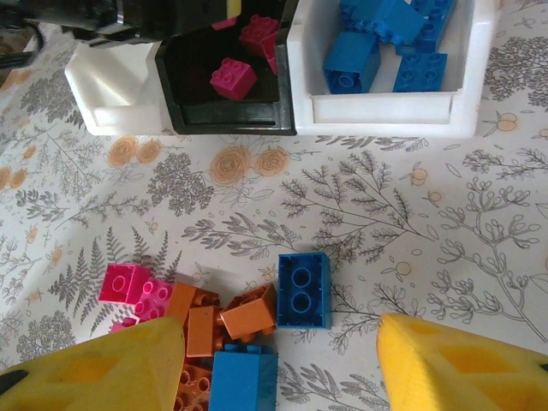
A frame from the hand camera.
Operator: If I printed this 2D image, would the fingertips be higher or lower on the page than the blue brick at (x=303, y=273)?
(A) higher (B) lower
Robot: B
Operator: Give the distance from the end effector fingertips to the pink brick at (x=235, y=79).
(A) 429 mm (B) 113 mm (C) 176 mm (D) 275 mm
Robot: D
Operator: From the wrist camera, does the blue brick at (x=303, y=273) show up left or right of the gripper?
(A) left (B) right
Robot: B
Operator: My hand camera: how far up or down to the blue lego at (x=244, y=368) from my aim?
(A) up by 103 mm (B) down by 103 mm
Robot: B
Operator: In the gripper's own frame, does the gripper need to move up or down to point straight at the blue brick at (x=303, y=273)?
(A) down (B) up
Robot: A
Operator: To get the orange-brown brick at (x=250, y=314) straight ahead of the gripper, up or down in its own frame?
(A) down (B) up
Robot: A
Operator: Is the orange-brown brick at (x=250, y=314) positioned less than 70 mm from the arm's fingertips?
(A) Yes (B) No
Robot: B
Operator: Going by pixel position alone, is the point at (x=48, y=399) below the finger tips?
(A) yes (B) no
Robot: A
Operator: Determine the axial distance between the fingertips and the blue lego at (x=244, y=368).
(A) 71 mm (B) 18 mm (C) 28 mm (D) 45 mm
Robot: A
